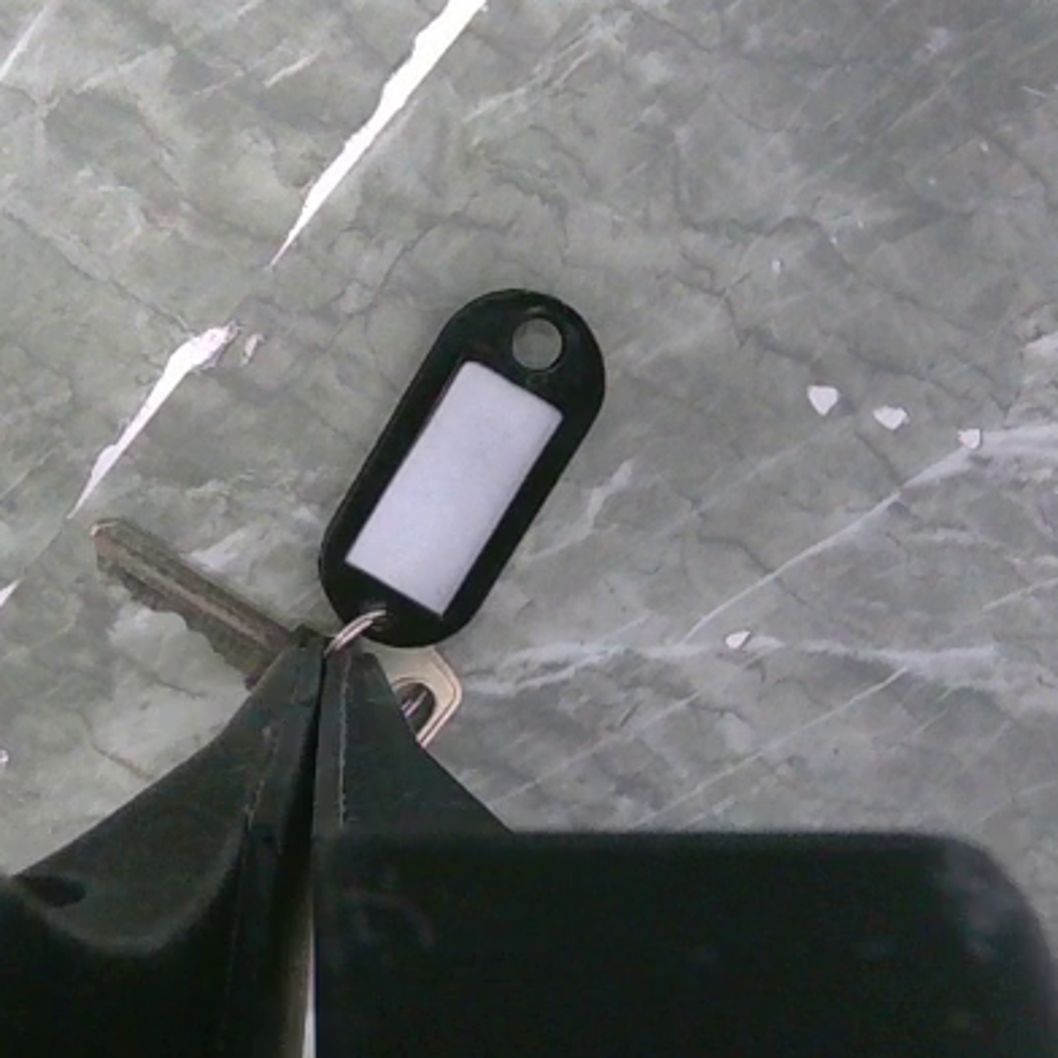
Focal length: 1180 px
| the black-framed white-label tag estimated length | 2 inches |
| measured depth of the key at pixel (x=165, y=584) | 6 inches |
